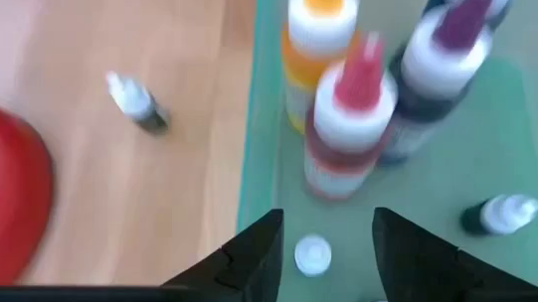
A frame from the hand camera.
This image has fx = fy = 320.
After a vertical flip (top swapped with bottom), which half of the image would the tiny white-capped bottle at [134, 100] be in, right or left? Answer in JSON.
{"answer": "left"}

If a cursor moved straight across the picture from right to left, would it pass the tiny white-capped bottle at [134, 100] before the white cap at [313, 254]? Answer in JSON.
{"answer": "no"}

A list sorted from nearest to farthest from the camera puts the orange-capped bottle at [320, 31] before the tiny white-capped bottle at [134, 100]. Is that order correct or wrong? Answer in JSON.
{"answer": "correct"}

If someone said the orange-capped bottle at [320, 31] is nearer the camera than the tiny white-capped bottle at [134, 100], would they be right or wrong? Answer in JSON.
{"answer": "right"}

